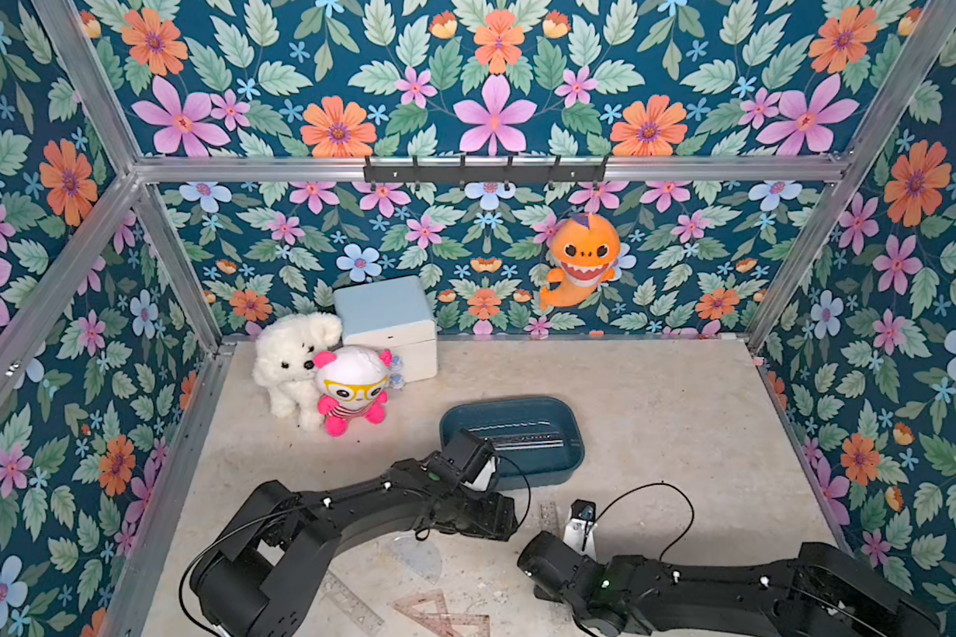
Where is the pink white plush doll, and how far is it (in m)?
(354, 380), 0.954 m
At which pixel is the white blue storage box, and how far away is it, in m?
(395, 315), 1.043 m
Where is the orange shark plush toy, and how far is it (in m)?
(586, 247), 0.983 m
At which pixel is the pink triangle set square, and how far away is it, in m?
(440, 621), 0.857 m
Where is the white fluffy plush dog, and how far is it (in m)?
(286, 347), 0.949 m
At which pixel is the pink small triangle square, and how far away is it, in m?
(472, 633), 0.847 m
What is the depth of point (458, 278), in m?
1.154
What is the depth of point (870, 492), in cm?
94.1
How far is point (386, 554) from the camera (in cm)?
92.8
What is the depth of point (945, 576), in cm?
79.9
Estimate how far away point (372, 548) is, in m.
0.936
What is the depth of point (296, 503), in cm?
52.7
